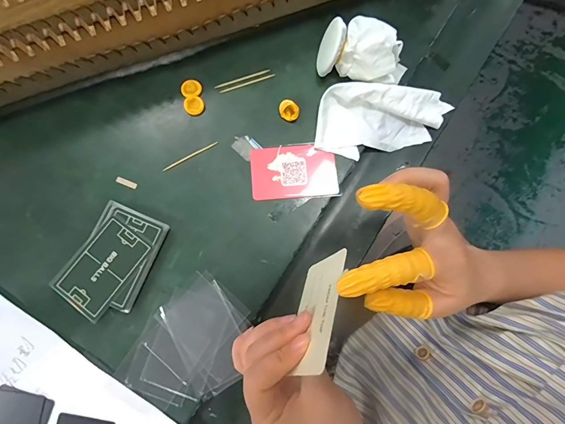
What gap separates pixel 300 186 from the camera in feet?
1.103

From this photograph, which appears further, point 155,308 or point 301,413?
point 155,308

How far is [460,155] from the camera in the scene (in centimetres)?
111.8

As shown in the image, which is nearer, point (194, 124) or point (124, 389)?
point (124, 389)

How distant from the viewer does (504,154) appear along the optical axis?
1.119 meters

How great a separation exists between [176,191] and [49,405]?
225 millimetres

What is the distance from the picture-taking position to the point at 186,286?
12.40 inches

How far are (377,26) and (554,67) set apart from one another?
1232 millimetres

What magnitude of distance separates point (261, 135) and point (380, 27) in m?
0.159

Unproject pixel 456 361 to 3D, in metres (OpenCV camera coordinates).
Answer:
(0.149, 0.127, 0.282)

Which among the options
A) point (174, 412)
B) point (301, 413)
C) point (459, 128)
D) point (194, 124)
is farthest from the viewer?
point (459, 128)

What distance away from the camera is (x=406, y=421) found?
0.854ft

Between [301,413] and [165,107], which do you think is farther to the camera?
[165,107]

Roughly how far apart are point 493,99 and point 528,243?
0.508 metres

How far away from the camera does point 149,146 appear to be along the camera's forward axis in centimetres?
34.3

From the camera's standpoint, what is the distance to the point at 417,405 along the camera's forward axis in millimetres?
271

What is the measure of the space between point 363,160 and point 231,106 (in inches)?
5.92

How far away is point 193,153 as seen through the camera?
343mm

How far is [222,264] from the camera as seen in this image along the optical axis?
0.319m

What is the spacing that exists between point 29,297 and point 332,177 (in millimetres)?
313

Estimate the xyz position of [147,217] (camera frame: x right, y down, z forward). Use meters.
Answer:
(-0.131, 0.005, 0.322)

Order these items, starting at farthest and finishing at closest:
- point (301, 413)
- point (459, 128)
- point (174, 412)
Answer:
1. point (459, 128)
2. point (174, 412)
3. point (301, 413)

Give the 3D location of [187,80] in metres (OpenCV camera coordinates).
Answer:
(-0.102, -0.140, 0.353)
